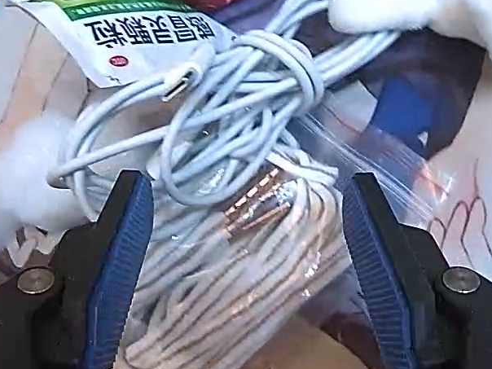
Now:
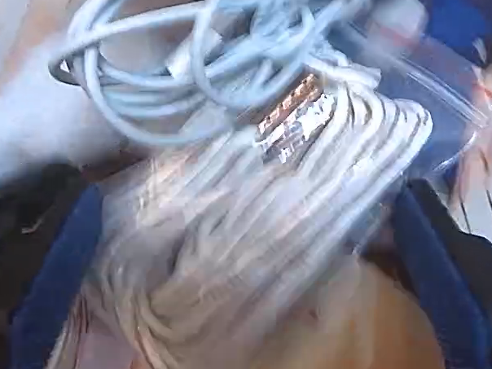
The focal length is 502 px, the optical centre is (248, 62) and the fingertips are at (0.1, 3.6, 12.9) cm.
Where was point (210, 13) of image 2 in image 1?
[176, 132]
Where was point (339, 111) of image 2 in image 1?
[297, 205]
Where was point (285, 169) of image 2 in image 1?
[247, 252]
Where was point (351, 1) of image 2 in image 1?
[306, 101]
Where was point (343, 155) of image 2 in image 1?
[298, 242]
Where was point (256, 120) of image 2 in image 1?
[224, 207]
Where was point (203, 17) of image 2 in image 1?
[170, 136]
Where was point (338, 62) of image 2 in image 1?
[299, 160]
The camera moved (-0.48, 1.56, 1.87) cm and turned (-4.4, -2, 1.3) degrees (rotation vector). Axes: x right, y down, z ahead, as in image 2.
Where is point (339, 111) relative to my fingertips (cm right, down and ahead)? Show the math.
Same point in image 1: (297, 205)
Lens distortion: too large to triangulate
Depth ≈ 13.3 cm
Right of the camera = (x - centre x) × depth / focal length = (339 - 248) × 13.3 / 502 = 2.4 cm
Down from the camera = (y - centre y) × depth / focal length = (111 - 62) × 13.3 / 502 = 1.3 cm
From the fingertips = (right, down, depth) - fingertips = (2.4, 1.3, 13.3) - (0.1, 3.6, 12.9) = (2.3, -2.3, 0.4) cm
Between the fingers? no
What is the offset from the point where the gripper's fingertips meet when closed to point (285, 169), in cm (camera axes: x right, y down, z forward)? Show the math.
Same point in image 1: (247, 252)
Lens distortion: too large to triangulate
Depth ≈ 13.1 cm
Right of the camera = (x - centre x) × depth / focal length = (285 - 248) × 13.1 / 502 = 1.0 cm
Down from the camera = (y - centre y) × depth / focal length = (169 - 62) × 13.1 / 502 = 2.8 cm
From the fingertips = (right, down, depth) - fingertips = (1.0, 2.8, 13.1) - (0.1, 3.6, 12.9) = (0.9, -0.8, 0.2) cm
Between the fingers? yes
